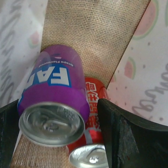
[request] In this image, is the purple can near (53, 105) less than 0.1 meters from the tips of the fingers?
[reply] Yes
